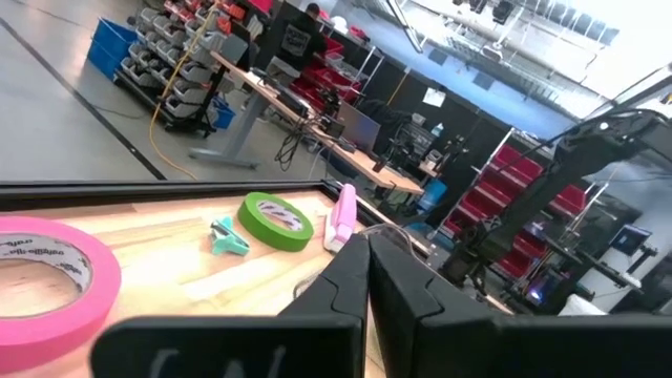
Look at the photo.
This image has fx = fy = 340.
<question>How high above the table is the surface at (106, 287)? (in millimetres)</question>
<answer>25 millimeters.</answer>
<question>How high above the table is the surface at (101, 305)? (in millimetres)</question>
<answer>25 millimeters.</answer>
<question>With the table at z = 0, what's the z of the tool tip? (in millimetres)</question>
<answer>207 millimeters.</answer>
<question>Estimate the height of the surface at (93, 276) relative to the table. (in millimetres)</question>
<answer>24 millimeters.</answer>
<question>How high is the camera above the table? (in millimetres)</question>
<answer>247 millimeters.</answer>
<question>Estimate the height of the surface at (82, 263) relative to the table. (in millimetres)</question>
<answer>18 millimeters.</answer>
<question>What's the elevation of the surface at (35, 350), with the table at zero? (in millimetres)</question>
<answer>15 millimeters.</answer>
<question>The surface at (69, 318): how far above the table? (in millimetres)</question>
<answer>25 millimeters.</answer>
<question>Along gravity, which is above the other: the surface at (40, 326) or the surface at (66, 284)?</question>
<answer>The surface at (40, 326).</answer>
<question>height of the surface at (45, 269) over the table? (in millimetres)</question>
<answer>0 millimeters.</answer>
